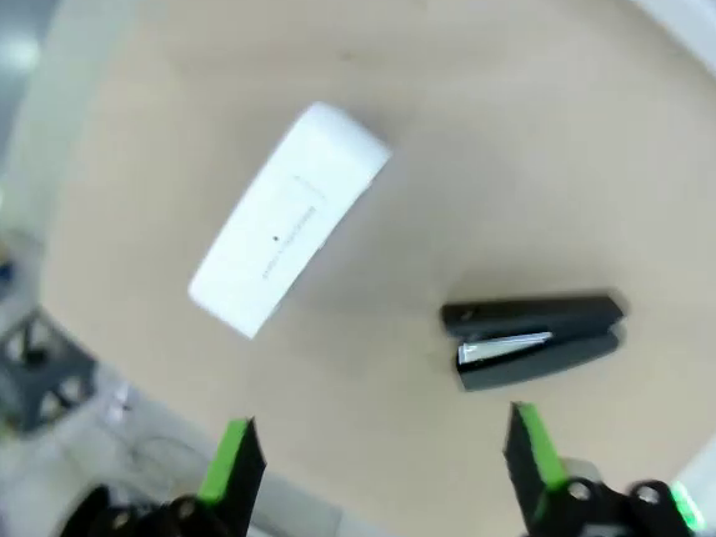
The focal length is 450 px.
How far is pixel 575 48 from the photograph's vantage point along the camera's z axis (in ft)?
0.805

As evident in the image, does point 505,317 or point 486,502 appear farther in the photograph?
point 486,502

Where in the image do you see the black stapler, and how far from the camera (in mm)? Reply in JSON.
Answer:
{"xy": [532, 342], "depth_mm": 274}

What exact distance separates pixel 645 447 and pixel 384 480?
228 mm

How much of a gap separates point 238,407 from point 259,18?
29.9 centimetres

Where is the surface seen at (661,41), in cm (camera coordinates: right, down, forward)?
(20.5, -15.9, 23.1)

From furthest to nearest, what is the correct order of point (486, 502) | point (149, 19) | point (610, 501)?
1. point (486, 502)
2. point (149, 19)
3. point (610, 501)

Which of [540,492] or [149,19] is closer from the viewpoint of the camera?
[540,492]

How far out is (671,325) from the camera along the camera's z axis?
10.96 inches

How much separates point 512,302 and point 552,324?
3.3 cm

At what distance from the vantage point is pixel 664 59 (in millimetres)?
234

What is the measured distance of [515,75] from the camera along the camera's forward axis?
10.12 inches

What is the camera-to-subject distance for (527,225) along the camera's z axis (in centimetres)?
28.0

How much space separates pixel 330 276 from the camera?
1.015 ft

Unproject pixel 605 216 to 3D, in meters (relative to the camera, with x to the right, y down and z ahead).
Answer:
(0.164, -0.037, 0.269)

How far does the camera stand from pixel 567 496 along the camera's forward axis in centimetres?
8.6

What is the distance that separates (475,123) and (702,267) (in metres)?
0.199

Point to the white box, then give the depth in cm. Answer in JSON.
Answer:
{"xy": [288, 219], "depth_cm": 22.8}

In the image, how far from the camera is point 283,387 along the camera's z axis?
1.114ft
